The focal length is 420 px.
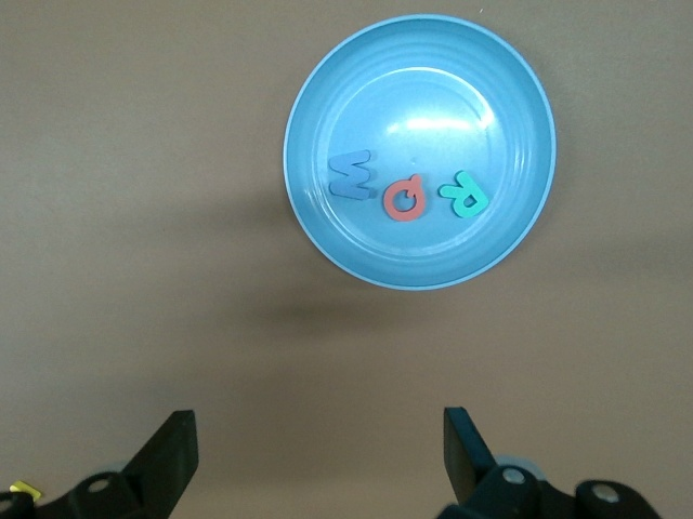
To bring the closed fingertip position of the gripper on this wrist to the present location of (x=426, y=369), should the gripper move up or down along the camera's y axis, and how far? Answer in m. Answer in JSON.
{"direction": "down", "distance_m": 0.037}

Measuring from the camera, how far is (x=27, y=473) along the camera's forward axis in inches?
18.40

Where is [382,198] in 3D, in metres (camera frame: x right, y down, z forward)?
(0.027, -0.050, 0.335)

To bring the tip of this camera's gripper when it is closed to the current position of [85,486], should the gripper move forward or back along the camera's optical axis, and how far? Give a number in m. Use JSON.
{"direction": "back", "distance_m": 0.062}

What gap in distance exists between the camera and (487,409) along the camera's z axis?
0.374 m

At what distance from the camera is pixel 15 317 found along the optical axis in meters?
0.414

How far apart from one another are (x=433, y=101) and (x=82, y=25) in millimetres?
287

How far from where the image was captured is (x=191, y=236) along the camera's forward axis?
1.209 feet

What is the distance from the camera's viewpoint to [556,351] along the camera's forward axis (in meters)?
0.353

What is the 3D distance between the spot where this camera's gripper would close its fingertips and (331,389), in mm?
234

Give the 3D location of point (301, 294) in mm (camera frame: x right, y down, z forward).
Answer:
(-41, 30, 369)

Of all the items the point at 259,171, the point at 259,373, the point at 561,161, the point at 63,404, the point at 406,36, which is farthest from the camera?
the point at 63,404

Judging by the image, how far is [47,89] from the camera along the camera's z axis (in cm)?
35.1

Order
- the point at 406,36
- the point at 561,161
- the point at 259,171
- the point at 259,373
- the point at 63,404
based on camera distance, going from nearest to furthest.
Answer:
the point at 406,36
the point at 561,161
the point at 259,171
the point at 259,373
the point at 63,404

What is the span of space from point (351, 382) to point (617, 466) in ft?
0.822

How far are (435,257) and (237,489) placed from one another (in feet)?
1.053

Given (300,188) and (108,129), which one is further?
(108,129)

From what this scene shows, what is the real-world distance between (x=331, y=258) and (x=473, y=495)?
247 millimetres

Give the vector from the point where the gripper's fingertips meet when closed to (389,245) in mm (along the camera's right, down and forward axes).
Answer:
(44, -72, 177)

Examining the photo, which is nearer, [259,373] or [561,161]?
[561,161]

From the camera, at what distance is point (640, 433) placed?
1.186 feet

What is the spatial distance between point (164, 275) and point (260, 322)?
98mm

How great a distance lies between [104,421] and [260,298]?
0.229 meters

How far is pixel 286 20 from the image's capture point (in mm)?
314

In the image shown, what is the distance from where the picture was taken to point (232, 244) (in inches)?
14.40

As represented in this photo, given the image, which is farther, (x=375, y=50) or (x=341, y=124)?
(x=341, y=124)

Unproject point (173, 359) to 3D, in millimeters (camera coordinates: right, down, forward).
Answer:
(-169, 95, 403)
